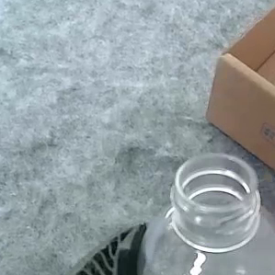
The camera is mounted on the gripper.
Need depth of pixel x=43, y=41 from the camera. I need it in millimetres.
It's roughly 322 mm from the lens.
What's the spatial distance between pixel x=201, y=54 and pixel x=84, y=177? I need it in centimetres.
About 13 cm.
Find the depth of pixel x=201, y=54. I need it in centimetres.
Pixel x=201, y=54 sits about 32 cm away.
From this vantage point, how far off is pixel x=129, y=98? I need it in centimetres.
About 29 cm from the camera.
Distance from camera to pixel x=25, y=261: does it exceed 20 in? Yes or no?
no
